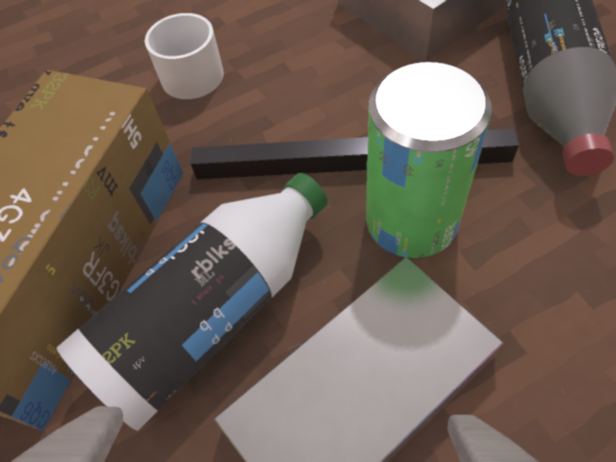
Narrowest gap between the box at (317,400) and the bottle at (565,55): 131 mm
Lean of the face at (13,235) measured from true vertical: 90 deg
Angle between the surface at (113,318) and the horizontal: 16 deg
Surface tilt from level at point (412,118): 0 deg
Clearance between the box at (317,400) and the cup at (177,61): 242 mm
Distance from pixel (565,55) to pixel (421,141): 183 mm
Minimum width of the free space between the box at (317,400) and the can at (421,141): 11 mm
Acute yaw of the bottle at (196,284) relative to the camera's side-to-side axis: 47 deg
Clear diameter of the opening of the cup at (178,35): 52 mm
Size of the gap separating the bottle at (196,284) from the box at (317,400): 28 mm
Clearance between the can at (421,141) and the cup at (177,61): 184 mm
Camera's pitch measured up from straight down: 32 deg
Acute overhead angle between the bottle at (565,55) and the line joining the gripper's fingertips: 87 deg
